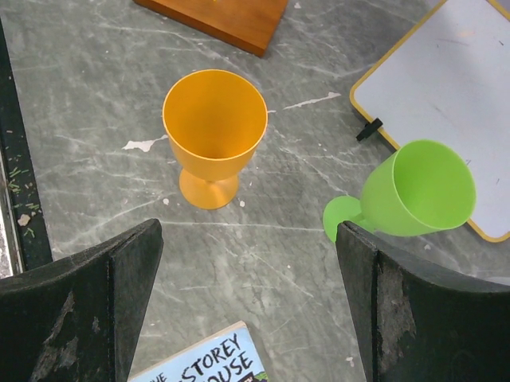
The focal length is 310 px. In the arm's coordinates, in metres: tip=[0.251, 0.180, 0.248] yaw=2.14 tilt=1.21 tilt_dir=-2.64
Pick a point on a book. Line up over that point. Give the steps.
Book: pixel (225, 357)
Going straight down, the gripper lands at: (220, 265)
Gap right in the picture ~ 0.009 m
Gap up in the picture ~ -0.096 m
Picture right, in the arm's axes = (cos(yaw), sin(yaw)) = (cos(2.14), sin(2.14)) = (-0.539, 0.842)
Picture up, in the arm's axes = (-sin(yaw), cos(yaw)) = (-0.842, -0.539)
Move = gap right * picture right + gap up * picture up = 0.009 * (-0.539, 0.842) + (-0.096) * (-0.842, -0.539) = (0.076, 0.059) m
Target = tip + move = (0.251, 0.180) + (0.076, 0.059) = (0.327, 0.239) m
Distance to move = sqrt(0.076**2 + 0.059**2) = 0.096 m
Lined up to begin with (within 0.02 m)? 0.096 >= 0.02, so no
